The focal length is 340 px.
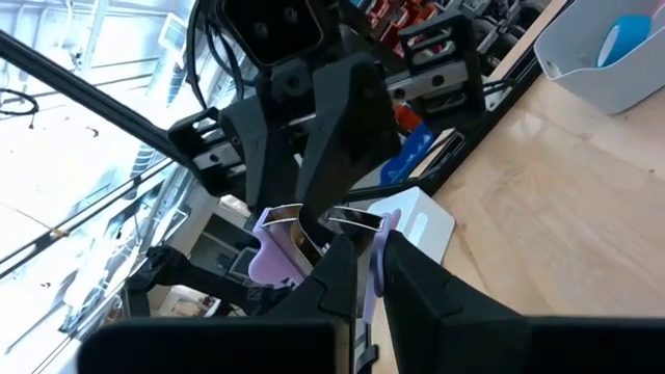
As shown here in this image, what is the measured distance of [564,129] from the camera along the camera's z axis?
426 millimetres

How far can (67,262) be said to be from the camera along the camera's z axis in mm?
3793

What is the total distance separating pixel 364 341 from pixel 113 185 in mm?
4202

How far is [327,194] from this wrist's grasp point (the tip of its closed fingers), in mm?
37

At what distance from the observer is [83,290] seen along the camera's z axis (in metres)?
4.12

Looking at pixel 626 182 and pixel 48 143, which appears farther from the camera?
pixel 48 143

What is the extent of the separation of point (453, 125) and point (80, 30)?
373.7 cm

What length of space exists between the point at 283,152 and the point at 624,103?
376 millimetres

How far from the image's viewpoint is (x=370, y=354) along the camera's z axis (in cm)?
52.2

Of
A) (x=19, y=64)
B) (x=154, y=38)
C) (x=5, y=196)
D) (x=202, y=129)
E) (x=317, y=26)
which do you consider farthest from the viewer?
(x=154, y=38)

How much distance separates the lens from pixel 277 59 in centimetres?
19.6

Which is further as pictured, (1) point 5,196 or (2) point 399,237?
(1) point 5,196

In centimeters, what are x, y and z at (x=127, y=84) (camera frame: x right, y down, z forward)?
(-222.1, -112.5, 359.3)

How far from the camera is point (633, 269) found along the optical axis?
0.27 m

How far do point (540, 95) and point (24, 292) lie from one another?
15.511 ft

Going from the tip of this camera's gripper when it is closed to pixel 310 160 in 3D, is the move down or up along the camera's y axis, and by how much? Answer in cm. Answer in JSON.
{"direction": "up", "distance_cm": 3.0}

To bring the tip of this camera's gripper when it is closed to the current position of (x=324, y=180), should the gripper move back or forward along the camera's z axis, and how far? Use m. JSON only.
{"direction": "forward", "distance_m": 0.029}

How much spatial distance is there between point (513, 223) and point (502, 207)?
42 mm

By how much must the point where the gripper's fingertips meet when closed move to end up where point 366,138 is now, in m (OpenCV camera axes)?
(0.006, -0.045, 0.065)

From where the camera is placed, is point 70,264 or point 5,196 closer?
point 5,196

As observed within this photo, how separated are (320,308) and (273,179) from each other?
104mm

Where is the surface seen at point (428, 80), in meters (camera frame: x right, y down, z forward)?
(0.048, -0.056, 0.171)

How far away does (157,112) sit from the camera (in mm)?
3939

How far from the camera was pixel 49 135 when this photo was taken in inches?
113.97

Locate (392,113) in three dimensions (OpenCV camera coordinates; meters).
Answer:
(0.030, -0.038, 0.171)

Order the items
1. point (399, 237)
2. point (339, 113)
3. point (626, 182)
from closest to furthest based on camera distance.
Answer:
point (399, 237) < point (339, 113) < point (626, 182)

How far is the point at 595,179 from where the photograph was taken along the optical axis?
0.34 meters
